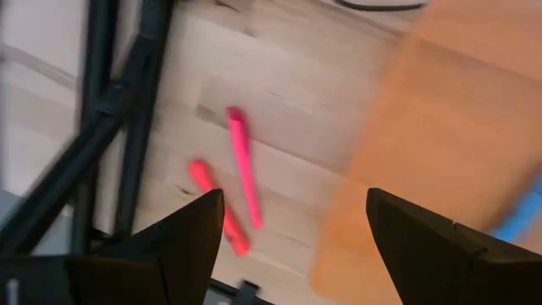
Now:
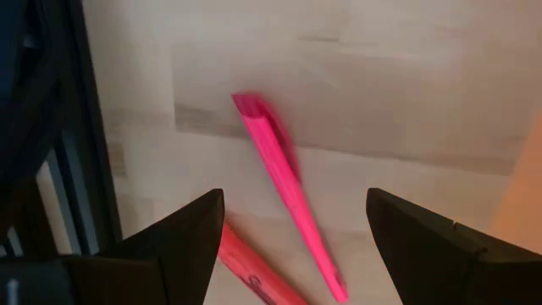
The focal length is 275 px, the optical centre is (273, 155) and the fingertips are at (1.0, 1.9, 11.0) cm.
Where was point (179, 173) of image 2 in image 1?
[189, 139]
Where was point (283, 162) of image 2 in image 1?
[243, 146]
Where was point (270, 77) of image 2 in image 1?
[246, 103]
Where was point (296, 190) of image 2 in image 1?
[246, 161]
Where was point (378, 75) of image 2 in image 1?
[294, 115]
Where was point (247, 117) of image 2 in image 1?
[231, 119]
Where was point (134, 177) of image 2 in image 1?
[164, 135]
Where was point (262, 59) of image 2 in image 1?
[244, 94]
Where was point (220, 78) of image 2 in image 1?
[223, 98]
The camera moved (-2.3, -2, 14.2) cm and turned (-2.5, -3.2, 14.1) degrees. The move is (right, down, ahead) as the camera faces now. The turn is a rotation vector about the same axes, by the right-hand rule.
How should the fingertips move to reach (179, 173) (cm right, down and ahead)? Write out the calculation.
Same point in image 1: (189, 139)
Lens distortion: small
With the camera's turn undone = (189, 139) rotated by (2.5, 3.2, -14.1) degrees = (202, 146)
Disparity in y = 146 − 173 = -27 px
Pixels from centre = 146 − 155 = -9 px
Depth = (focal length × move down − pixels from centre × move ahead) / disparity = (275 × (-2) − (-9) × 14.2) / (-27) = (-550 − (-127.8)) / (-27) = -422.2 / (-27) = 15.6 cm
Right of the camera = (x − centre x) × depth / focal length = (179 − 273) × 15.6 / 275 = -5.3 cm
Down from the camera = (y − centre y) × depth / focal length = (173 − 155) × 15.6 / 275 = 1.0 cm
From the fingertips = (right, down, depth) − fingertips = (-5.3, 1.0, 15.6) − (1.0, 1.9, 11.0) = (-6.3, -0.9, 4.6) cm
Would closing now pinch that exact spot? no
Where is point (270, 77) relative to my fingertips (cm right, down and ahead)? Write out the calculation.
Same point in image 1: (246, 103)
Lens distortion: small
With the camera's turn undone = (246, 103) rotated by (2.5, 3.2, -14.1) degrees = (248, 97)
Disparity in x = 248 − 270 = -22 px
Pixels from centre = 248 − 273 = -25 px
Depth = (focal length × move right − pixels from centre × move ahead) / disparity = (275 × (-2.3) − (-25) × 14.2) / (-22) = (-632.5 − (-355)) / (-22) = -277.5 / (-22) = 12.6 cm
Right of the camera = (x − centre x) × depth / focal length = (270 − 273) × 12.6 / 275 = -0.1 cm
Down from the camera = (y − centre y) × depth / focal length = (77 − 155) × 12.6 / 275 = -3.6 cm
From the fingertips = (right, down, depth) − fingertips = (-0.1, -3.6, 12.6) − (1.0, 1.9, 11.0) = (-1.1, -5.5, 1.6) cm
Would closing now pinch that exact spot? no
